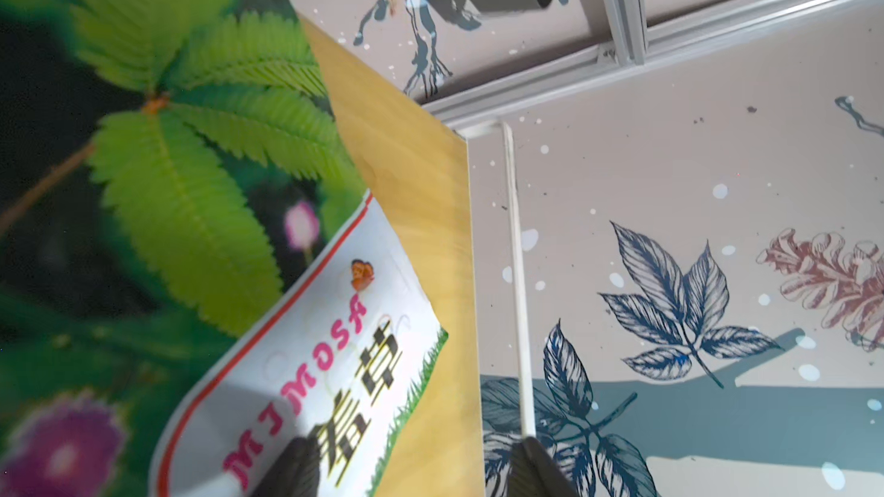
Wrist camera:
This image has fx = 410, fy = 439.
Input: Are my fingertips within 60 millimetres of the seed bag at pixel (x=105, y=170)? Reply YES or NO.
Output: NO
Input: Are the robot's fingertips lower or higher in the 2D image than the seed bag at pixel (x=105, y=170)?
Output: lower
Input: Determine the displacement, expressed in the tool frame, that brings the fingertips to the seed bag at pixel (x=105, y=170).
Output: 54 millimetres left, 63 millimetres up, 5 millimetres forward
